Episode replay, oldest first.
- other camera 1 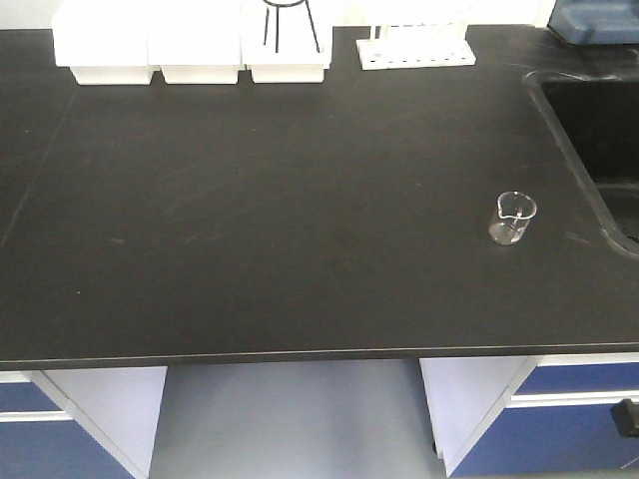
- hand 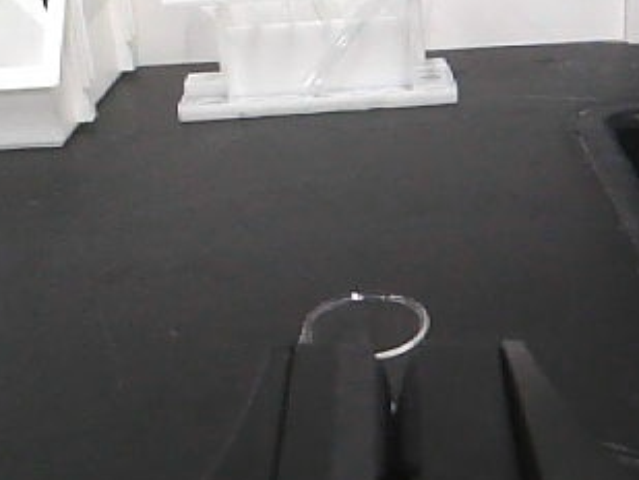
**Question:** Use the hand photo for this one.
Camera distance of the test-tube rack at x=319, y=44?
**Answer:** about 77.0 cm

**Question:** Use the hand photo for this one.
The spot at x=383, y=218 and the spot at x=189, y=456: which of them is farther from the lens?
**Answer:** the spot at x=383, y=218

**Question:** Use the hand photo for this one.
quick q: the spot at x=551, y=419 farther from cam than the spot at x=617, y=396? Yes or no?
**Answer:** no

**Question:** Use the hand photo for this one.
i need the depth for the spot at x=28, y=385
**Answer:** about 45.3 cm

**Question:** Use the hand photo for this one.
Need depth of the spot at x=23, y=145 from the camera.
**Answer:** about 74.1 cm

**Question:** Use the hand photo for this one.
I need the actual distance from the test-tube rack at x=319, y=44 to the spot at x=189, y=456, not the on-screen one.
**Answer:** about 44.0 cm

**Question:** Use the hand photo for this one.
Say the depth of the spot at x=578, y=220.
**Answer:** about 55.3 cm

